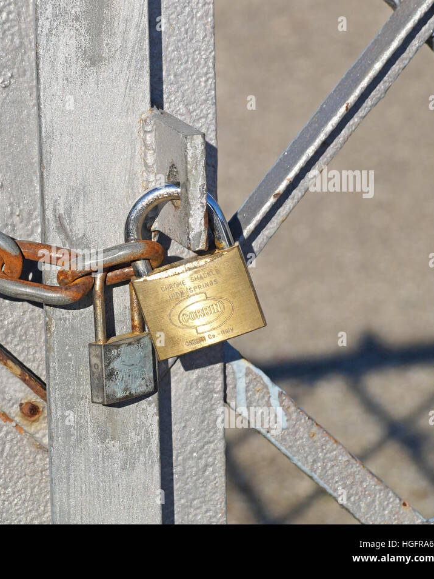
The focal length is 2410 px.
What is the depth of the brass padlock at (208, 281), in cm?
124.1
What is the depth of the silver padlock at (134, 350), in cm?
124.1
